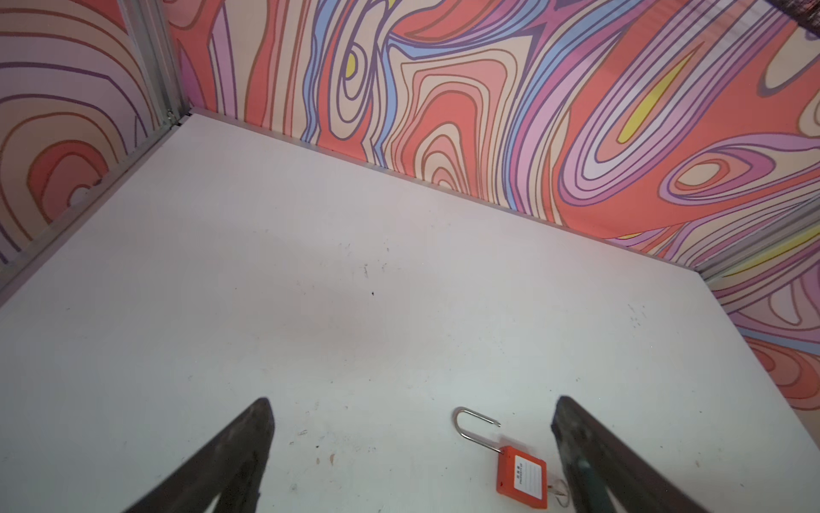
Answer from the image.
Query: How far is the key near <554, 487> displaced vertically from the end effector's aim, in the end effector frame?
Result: 26.6 cm down
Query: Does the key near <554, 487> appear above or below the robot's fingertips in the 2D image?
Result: Below
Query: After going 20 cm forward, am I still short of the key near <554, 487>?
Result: No
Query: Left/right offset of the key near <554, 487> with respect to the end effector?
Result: 15.7 cm right
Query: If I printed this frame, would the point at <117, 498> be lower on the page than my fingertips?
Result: Yes
